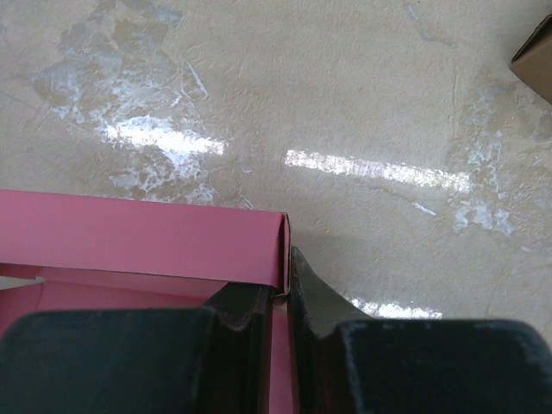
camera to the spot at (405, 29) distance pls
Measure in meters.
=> I'd say 0.169 m.
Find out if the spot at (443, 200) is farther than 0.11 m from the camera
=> Yes.
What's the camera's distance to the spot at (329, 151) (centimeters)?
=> I'd say 17.4 cm.
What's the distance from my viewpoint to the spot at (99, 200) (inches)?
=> 4.0 in, roughly.
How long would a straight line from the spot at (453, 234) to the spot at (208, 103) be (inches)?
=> About 5.6 in, straight-line.
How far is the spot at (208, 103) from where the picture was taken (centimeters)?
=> Depth: 17.8 cm.
